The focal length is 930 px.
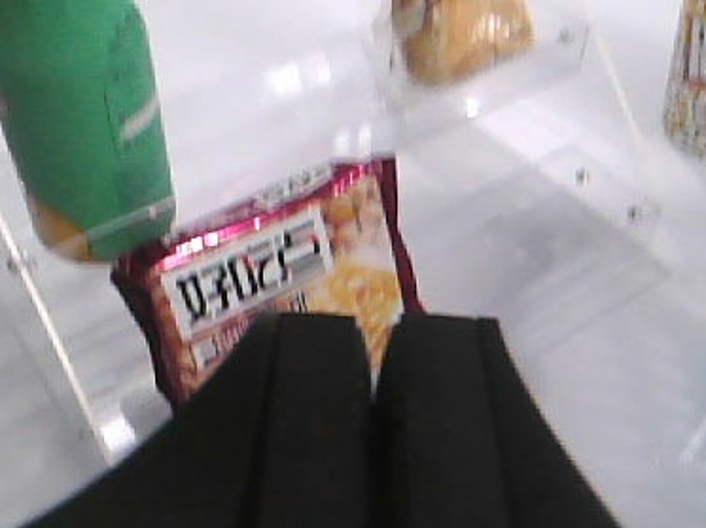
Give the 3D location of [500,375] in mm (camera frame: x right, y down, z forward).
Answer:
(16, 12, 103)

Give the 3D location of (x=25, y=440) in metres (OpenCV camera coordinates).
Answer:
(-0.167, 0.088, 0.492)

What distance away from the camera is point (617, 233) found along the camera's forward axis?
59.3 centimetres

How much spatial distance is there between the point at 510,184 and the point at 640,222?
0.292 feet

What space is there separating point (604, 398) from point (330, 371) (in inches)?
16.91

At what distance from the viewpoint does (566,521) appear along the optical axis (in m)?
0.081

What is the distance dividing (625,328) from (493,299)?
0.253 feet

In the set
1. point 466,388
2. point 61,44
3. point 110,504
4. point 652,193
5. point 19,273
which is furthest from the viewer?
point 652,193

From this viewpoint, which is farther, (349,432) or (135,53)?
(135,53)

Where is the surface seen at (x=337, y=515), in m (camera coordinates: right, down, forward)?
(-0.001, 0.021, 0.080)

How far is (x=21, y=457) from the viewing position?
0.485 m

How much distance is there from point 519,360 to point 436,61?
17.3 cm

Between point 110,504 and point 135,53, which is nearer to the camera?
point 110,504

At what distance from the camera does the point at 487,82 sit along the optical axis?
522 mm

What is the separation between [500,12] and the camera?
0.511m

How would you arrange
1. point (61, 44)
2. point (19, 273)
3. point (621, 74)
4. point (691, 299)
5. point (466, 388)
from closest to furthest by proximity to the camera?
point (466, 388), point (61, 44), point (19, 273), point (691, 299), point (621, 74)

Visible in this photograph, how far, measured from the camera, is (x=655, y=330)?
53.8cm

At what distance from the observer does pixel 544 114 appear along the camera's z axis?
0.684 m

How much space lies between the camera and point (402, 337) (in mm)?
109

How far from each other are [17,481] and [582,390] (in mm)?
292

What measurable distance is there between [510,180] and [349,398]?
0.546m

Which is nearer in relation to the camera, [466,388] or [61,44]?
[466,388]

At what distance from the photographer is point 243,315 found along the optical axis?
42.6 cm
